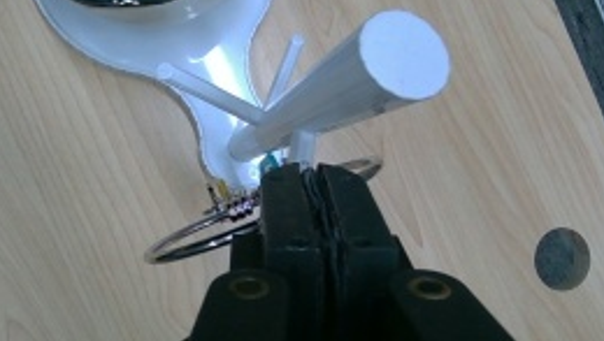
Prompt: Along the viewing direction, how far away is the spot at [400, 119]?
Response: Around 37.9 centimeters

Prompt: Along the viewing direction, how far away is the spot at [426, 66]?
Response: Around 10.3 centimeters

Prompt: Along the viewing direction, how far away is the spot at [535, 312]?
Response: Around 40.3 centimeters

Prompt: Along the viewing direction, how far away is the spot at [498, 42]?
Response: Around 40.0 centimeters

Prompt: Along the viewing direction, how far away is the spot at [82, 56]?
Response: Around 32.8 centimeters

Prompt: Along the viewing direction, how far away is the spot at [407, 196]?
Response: Around 37.9 centimeters

